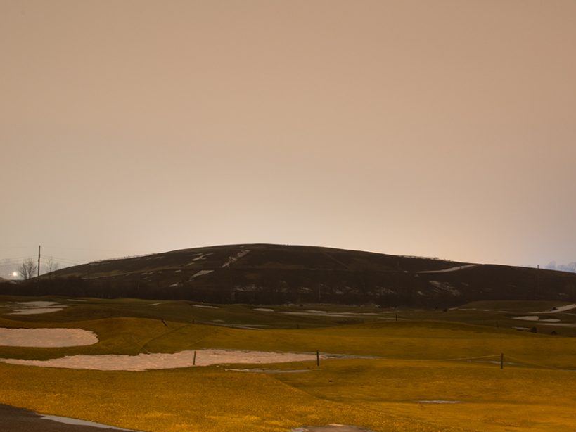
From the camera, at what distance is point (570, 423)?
32558 millimetres

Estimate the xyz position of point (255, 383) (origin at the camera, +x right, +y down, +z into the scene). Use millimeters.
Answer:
(-1784, 9257, 39511)

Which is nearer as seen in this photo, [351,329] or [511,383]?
[511,383]

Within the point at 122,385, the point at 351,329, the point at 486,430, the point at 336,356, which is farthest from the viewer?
the point at 351,329

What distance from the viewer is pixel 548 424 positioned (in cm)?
3234

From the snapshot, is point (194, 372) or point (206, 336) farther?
point (206, 336)

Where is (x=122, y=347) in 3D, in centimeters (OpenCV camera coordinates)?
(-1337, 1057, 5772)

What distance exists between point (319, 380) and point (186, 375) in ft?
29.9

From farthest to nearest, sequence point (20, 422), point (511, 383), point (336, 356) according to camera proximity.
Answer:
1. point (336, 356)
2. point (511, 383)
3. point (20, 422)

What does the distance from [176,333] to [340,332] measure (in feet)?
65.9

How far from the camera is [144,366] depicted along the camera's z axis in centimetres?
5042

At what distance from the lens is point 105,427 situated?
997 inches

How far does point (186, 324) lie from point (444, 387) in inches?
1264

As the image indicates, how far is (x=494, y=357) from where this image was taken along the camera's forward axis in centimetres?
6157

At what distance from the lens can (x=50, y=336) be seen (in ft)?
203

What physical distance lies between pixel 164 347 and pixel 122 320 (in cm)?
909

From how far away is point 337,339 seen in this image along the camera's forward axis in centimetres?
6901

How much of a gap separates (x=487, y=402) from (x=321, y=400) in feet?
34.1

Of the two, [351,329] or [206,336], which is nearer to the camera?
[206,336]

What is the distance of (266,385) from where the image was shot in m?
39.0

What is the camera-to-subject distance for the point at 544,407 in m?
38.1

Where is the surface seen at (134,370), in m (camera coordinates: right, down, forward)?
(-10.30, 10.38, 48.17)

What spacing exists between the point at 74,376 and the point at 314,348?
29.8 meters
